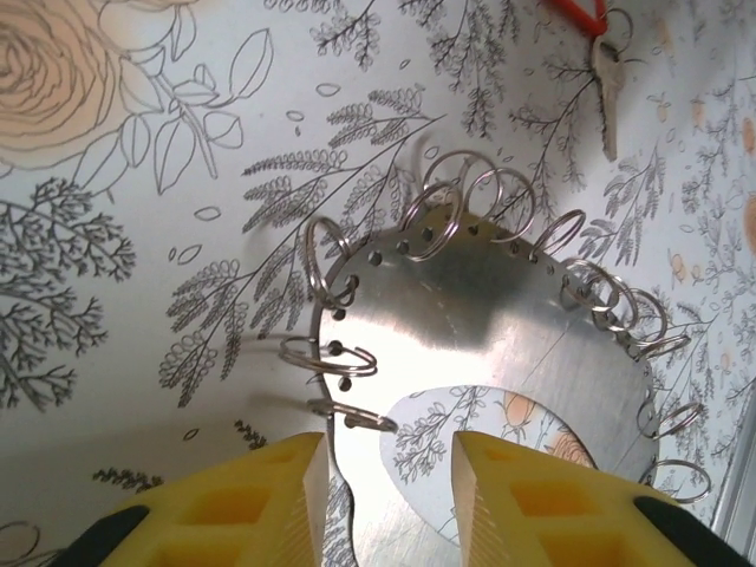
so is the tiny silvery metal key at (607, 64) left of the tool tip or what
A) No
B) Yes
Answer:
A
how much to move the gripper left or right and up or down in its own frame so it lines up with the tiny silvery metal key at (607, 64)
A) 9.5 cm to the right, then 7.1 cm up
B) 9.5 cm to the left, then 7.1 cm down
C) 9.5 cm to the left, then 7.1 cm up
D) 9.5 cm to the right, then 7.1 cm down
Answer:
A
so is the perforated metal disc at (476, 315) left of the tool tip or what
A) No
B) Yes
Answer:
A
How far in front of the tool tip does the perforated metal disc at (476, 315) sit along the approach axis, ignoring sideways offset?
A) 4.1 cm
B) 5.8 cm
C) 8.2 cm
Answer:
B
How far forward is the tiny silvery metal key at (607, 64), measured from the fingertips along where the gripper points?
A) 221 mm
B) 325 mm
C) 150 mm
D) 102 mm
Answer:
C
